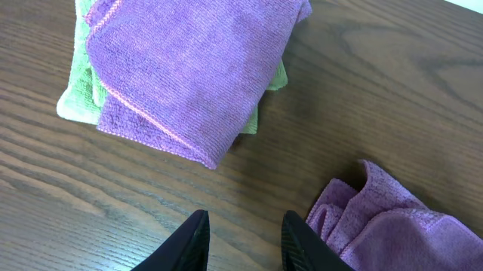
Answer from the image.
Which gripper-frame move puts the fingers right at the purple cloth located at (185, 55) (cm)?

3.9 cm to the left / 4.8 cm up / 10.5 cm forward

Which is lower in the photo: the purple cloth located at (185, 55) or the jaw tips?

the jaw tips

